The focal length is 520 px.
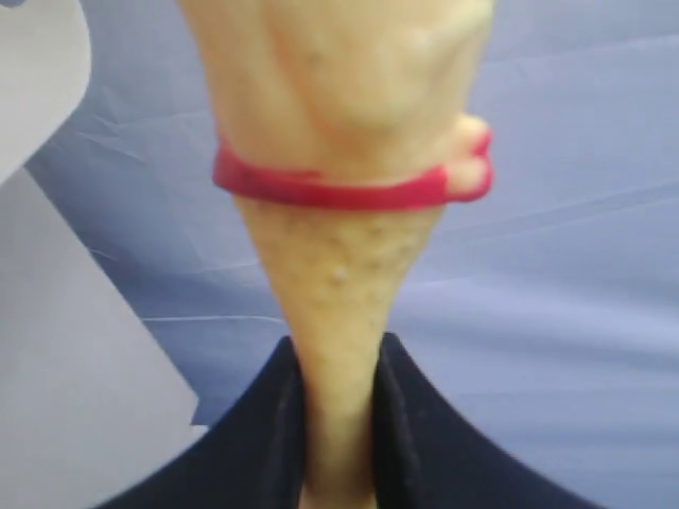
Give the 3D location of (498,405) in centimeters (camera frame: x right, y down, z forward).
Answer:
(23.7, 25.7, 77.8)

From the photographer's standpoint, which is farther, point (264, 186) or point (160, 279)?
point (160, 279)

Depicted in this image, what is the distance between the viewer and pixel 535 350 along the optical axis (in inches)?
26.97

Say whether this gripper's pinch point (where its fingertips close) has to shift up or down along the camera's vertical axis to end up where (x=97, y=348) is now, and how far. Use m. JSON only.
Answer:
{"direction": "down", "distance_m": 0.084}

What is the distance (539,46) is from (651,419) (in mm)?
595

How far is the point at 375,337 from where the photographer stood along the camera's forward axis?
0.091 meters

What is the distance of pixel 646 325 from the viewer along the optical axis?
0.629 m

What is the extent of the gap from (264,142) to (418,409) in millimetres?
48

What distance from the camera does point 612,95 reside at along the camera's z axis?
455 millimetres

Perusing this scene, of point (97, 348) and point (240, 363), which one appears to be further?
point (240, 363)

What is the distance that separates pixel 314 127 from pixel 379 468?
0.216ft

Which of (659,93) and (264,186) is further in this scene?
(659,93)

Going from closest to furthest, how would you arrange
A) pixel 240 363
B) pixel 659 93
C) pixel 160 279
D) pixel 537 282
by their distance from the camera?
1. pixel 659 93
2. pixel 537 282
3. pixel 160 279
4. pixel 240 363

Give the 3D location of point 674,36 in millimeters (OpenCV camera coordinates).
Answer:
(267, -155, 417)

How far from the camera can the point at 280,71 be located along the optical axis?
2.44 inches

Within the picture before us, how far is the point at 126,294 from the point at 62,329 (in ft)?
0.904

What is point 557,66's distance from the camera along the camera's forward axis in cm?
44.6

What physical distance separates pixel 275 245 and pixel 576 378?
0.739 m

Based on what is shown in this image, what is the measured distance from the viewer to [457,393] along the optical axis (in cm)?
77.1

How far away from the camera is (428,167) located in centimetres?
7.2

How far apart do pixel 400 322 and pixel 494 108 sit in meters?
0.321

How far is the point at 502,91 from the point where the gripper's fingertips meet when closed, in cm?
40.7

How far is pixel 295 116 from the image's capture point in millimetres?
65

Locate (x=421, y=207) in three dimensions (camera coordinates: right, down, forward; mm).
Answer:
(12, -4, 76)

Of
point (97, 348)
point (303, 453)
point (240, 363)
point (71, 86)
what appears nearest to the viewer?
point (303, 453)

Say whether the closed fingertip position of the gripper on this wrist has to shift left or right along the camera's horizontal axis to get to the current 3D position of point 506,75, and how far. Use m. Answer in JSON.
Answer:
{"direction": "right", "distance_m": 0.147}

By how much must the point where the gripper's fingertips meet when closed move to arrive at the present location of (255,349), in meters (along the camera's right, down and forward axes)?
(-0.127, 0.150, 0.691)
